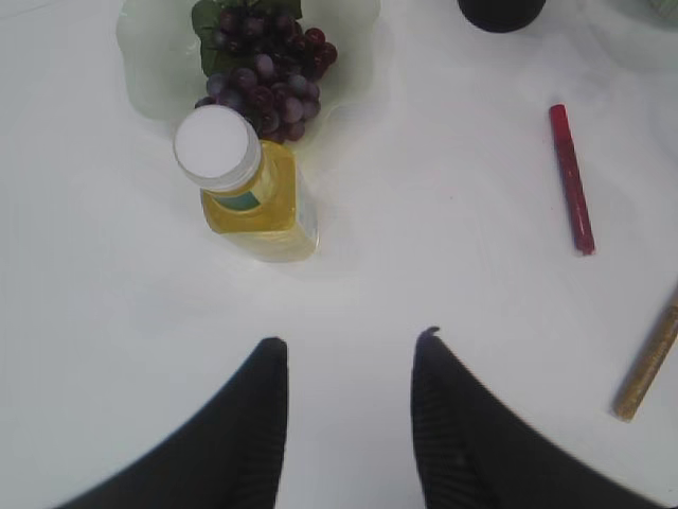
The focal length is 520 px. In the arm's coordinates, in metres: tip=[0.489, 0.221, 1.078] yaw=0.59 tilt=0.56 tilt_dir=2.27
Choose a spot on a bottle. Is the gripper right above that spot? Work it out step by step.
Bottle: pixel (246, 186)
Where the gripper would land: (367, 350)
Offset right in the picture ≈ -0.062 m
Offset up in the picture ≈ 0.087 m
Picture right, in the arm's axes = (cos(yaw), sin(yaw)) = (cos(0.59), sin(0.59)) = (0.831, 0.556)
Picture up, in the arm's axes = (-sin(yaw), cos(yaw)) = (-0.556, 0.831)
Move = offset right × picture right + offset up × picture up = -0.062 × (0.831, 0.556) + 0.087 × (-0.556, 0.831) = (-0.100, 0.038) m
New position = tip + move = (0.489, 0.221) + (-0.100, 0.038) = (0.389, 0.259) m
Distance to move = √((-0.100)² + 0.038²) = 0.107 m
Lined up (within 0.02 m)? 0.107 ≥ 0.02, so no
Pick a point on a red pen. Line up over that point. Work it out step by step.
Red pen: pixel (571, 178)
Where the gripper would land: (367, 350)
Offset right in the picture ≈ 0.167 m
Offset up in the picture ≈ 0.142 m
Picture right, in the arm's axes = (cos(yaw), sin(yaw)) = (cos(0.59), sin(0.59)) = (0.831, 0.556)
Picture up, in the arm's axes = (-sin(yaw), cos(yaw)) = (-0.556, 0.831)
Move = offset right × picture right + offset up × picture up = 0.167 × (0.831, 0.556) + 0.142 × (-0.556, 0.831) = (0.060, 0.211) m
New position = tip + move = (0.489, 0.221) + (0.060, 0.211) = (0.549, 0.432) m
Distance to move = √(0.060² + 0.211²) = 0.219 m
Lined up already (within 0.02 m)? 0.219 ≥ 0.02, so no
